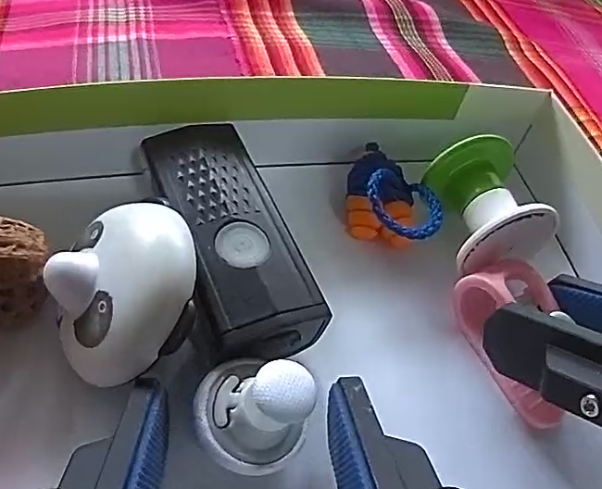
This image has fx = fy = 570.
[request] Who's closer to the camera, the spot at x=328, y=54 or the white panda-faced dome located at x=120, y=291? Answer in a sentence.
[reply] The white panda-faced dome located at x=120, y=291 is in front.
[request] Who's closer to the camera, the small grey-and-white round knobbed gadget located at x=258, y=416 or the spot at x=369, y=335? Answer in a sentence.
[reply] The small grey-and-white round knobbed gadget located at x=258, y=416 is in front.
[request] Who's closer to the camera, the spot at x=447, y=73 or the spot at x=221, y=213? Answer in a sentence.
[reply] The spot at x=221, y=213 is in front.
[request] Who's closer to the camera, the spot at x=31, y=464 or the spot at x=40, y=91? Answer in a sentence.
[reply] The spot at x=31, y=464 is in front.
[request] Range to the spot at x=220, y=399? Tell me briefly.
[reply] 4.5 inches or so.
[request] How far apart are the small grey-and-white round knobbed gadget located at x=258, y=416 and the white panda-faced dome located at x=120, y=291 in real space, point to point? Tell me briefly.
[reply] approx 1.5 inches
[request] what's the real distance the spot at x=40, y=91 to the spot at x=220, y=399
Tell me briefly.
[reply] roughly 3.6 inches
